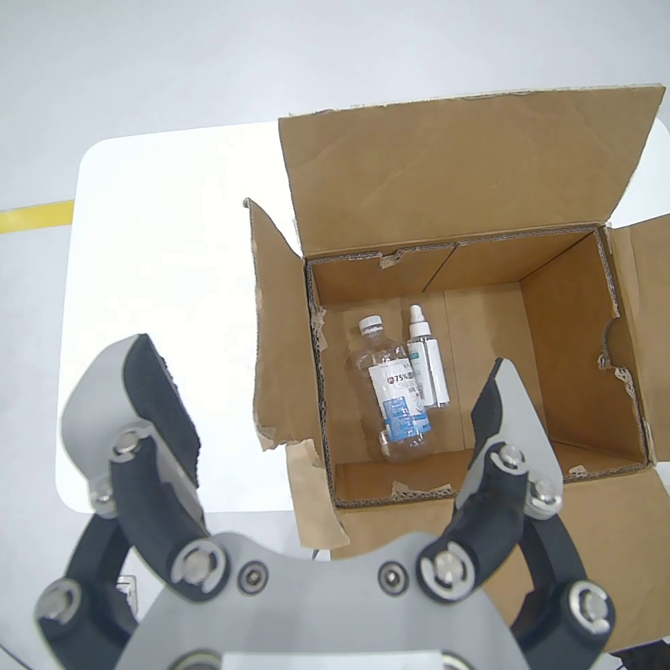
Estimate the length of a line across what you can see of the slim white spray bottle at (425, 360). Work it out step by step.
Actual span ≈ 13.8 cm
Opposite edges: (414, 304), (435, 407)
Span in the image = √((435 - 414)² + (407 - 304)²) = 105 px
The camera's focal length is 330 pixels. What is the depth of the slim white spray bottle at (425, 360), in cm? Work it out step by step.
Depth = focal length · actual span / span in the image = 330 · 13.8 / 105 = 43.4 cm
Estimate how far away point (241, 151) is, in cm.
51.8
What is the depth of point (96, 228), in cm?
51.1
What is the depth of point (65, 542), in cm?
100.8
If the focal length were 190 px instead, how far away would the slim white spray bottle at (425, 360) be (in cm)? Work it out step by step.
Depth = focal length · actual span / span in the image = 190 · 13.8 / 105 = 25.0 cm
